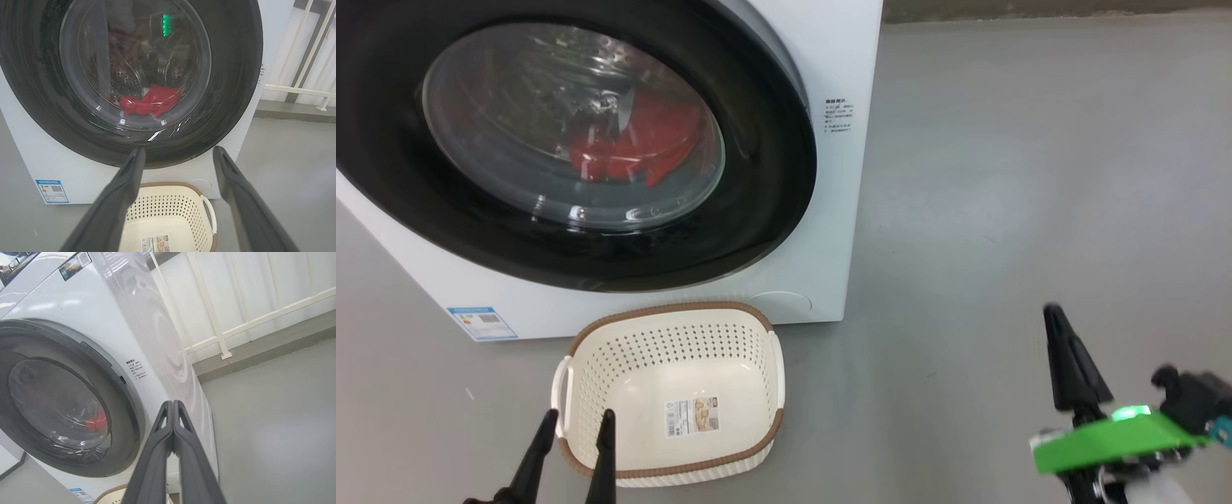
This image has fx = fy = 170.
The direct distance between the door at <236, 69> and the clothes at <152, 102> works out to 9.2 inches.
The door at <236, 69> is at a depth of 14.9 inches.
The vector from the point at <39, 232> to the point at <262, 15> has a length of 30.3 inches.
